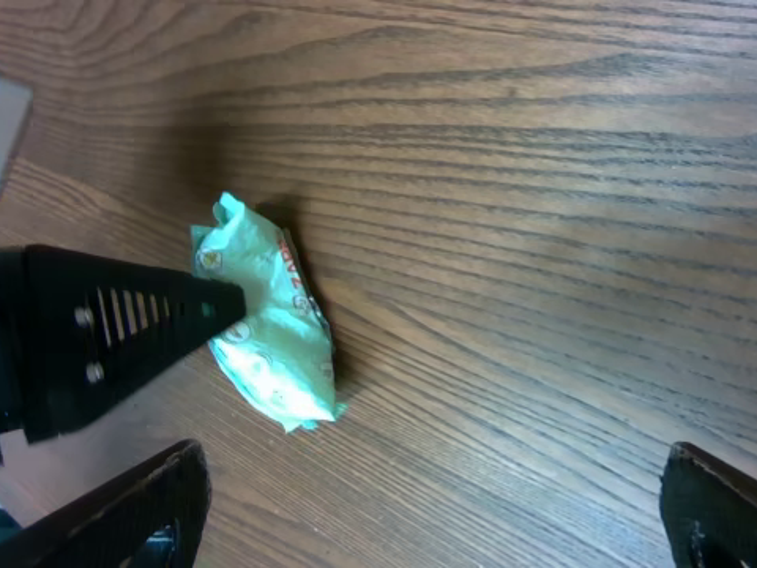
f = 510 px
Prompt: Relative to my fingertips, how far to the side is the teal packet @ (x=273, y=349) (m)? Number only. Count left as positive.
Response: 0.075

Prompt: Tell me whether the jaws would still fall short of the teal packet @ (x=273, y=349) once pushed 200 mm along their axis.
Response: No.

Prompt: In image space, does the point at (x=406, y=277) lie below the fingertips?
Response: No.

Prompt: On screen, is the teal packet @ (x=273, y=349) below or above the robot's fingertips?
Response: Above.

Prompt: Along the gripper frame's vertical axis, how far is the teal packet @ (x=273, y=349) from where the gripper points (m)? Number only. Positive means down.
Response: 0.057

